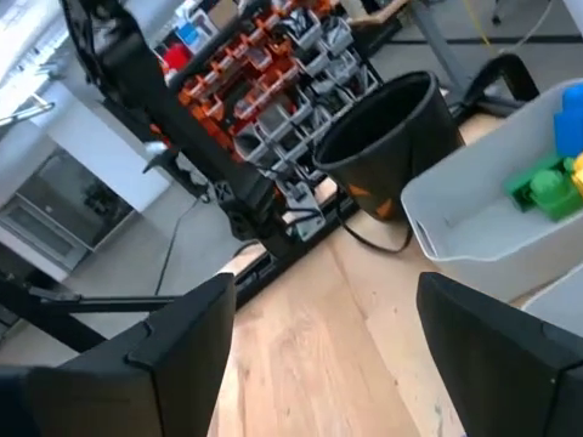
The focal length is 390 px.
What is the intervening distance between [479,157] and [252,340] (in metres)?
0.392

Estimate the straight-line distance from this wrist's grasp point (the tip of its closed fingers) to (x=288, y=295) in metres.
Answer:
0.498

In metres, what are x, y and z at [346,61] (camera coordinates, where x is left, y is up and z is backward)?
(-0.286, 0.817, -2.040)

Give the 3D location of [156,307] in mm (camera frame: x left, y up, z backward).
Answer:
(225, -148, -646)

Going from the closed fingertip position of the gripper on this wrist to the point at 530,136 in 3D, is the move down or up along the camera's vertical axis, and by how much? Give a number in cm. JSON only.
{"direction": "up", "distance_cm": 10.1}

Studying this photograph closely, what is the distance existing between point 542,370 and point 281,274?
1.970 ft

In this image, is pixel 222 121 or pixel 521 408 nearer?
pixel 521 408

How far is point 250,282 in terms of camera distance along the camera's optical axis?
0.662 metres

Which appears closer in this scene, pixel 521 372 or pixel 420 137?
pixel 521 372

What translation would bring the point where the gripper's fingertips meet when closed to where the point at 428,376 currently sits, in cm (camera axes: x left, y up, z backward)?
(-11.2, -12.2, -23.8)

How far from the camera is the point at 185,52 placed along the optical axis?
200.2 cm

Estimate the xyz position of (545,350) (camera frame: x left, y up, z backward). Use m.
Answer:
(-0.041, -0.021, -0.062)

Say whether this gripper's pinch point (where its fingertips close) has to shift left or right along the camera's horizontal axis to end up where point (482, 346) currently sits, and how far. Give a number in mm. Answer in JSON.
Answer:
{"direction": "right", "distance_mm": 27}

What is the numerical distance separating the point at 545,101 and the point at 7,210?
5966mm

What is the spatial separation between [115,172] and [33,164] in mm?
958

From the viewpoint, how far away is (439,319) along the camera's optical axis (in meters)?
0.091

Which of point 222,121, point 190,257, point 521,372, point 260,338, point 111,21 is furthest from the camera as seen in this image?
point 190,257

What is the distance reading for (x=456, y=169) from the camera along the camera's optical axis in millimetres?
412

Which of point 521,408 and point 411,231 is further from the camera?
point 411,231

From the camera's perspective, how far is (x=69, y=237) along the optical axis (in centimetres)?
528.9

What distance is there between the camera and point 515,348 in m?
0.066

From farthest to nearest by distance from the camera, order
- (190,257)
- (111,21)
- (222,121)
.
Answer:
(190,257), (222,121), (111,21)

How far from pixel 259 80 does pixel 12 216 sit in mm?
4557

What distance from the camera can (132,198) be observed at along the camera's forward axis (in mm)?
5314

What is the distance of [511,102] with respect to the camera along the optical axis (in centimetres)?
51.9

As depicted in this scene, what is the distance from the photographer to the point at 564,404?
56 mm

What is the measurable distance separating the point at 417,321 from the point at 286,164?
6.177 feet
